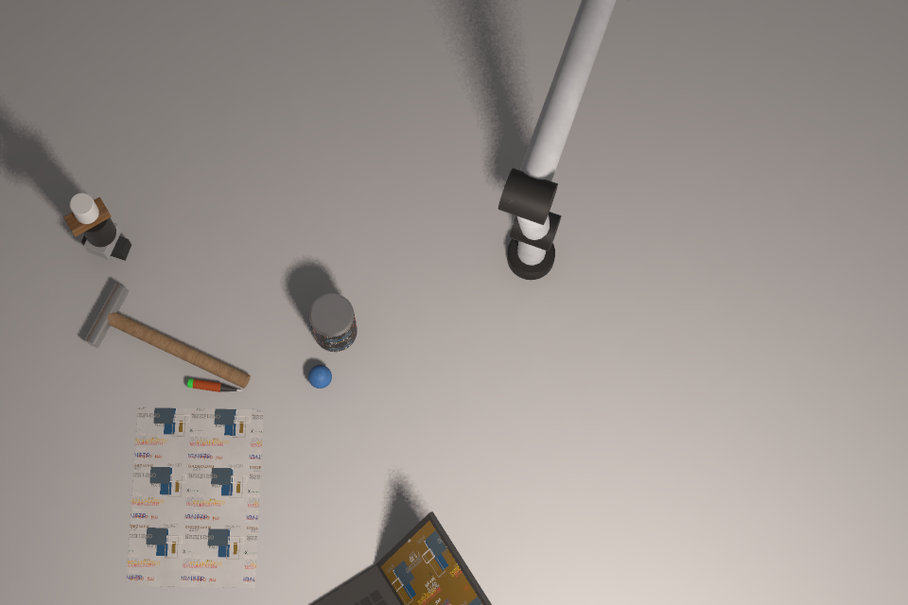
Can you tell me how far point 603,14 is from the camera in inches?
101.79

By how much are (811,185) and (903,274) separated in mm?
220

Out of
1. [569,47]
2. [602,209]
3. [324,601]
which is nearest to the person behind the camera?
[569,47]

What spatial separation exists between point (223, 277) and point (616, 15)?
0.84 metres

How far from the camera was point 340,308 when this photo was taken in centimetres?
291.6

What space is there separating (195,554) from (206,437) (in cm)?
19.6

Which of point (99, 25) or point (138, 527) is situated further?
point (99, 25)

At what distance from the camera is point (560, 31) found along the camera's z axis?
3169 millimetres

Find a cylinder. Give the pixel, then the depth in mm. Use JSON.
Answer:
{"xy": [84, 208], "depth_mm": 2838}

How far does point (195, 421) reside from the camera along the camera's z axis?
2.98m

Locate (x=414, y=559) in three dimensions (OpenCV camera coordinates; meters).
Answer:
(-0.062, 0.406, 2.812)

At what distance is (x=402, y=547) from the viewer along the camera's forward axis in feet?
9.28

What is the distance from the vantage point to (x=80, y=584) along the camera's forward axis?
2.90 meters

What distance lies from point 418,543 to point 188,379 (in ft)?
1.64

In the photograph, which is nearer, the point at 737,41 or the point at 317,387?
the point at 317,387

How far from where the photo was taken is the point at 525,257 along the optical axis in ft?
9.79

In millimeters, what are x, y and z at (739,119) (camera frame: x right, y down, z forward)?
(501, -321, 3126)

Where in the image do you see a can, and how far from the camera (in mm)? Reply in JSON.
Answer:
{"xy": [333, 322], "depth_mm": 2909}

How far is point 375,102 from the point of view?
3.13 meters
